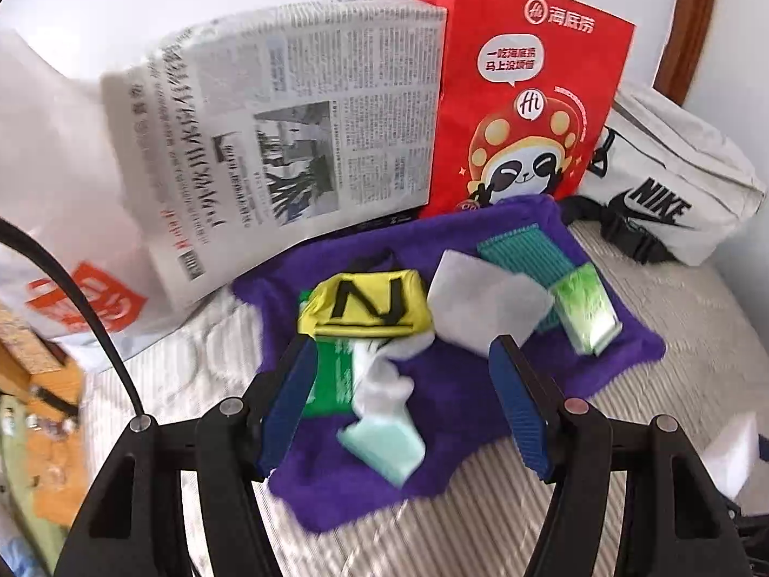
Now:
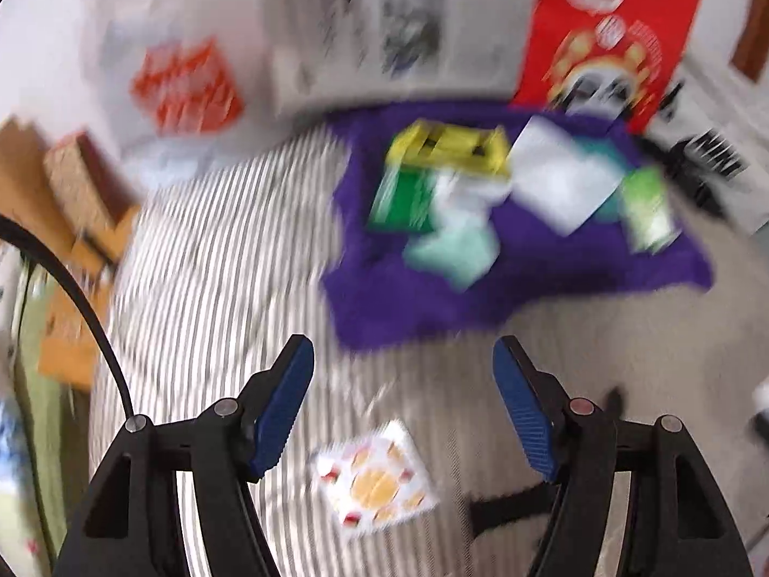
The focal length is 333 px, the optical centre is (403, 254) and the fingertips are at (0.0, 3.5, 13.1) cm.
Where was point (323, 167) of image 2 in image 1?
[239, 335]
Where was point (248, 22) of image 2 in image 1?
[114, 218]
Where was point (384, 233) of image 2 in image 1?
[316, 417]
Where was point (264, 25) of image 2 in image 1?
[131, 209]
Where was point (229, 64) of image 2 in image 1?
[110, 274]
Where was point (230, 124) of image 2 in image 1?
[135, 318]
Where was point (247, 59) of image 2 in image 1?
[127, 260]
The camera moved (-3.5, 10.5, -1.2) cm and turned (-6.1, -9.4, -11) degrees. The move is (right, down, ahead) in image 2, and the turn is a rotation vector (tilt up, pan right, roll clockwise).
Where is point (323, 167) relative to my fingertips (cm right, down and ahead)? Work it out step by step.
Match in image 1: (239, 335)
Lens distortion: too large to triangulate
Depth ≈ 32.4 cm
Right of the camera ≈ -8.2 cm
Down from the camera ≈ -8.9 cm
From the fingertips = (right, down, depth) - fingertips = (-8.2, -8.9, 32.4) - (0.0, 3.5, 13.1) = (-8.2, -12.4, 19.3) cm
Between the fingers? no
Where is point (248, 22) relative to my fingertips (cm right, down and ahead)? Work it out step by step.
Match in image 1: (114, 218)
Lens distortion: too large to triangulate
Depth ≈ 19.2 cm
Right of the camera ≈ -12.2 cm
Down from the camera ≈ -18.2 cm
From the fingertips = (right, down, depth) - fingertips = (-12.2, -18.2, 19.2) - (0.0, 3.5, 13.1) = (-12.2, -21.7, 6.1) cm
Between the fingers? no
